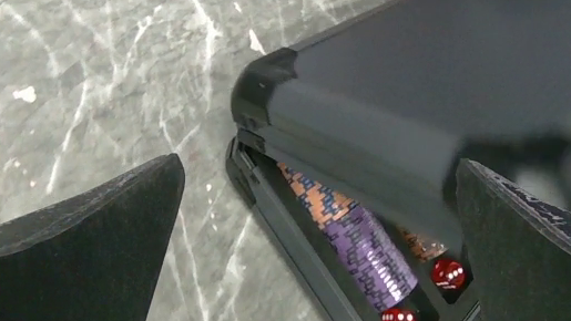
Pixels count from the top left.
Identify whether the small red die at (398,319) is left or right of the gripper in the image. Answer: right
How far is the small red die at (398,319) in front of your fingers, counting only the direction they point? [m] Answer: 0.016
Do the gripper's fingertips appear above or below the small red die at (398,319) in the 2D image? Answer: above
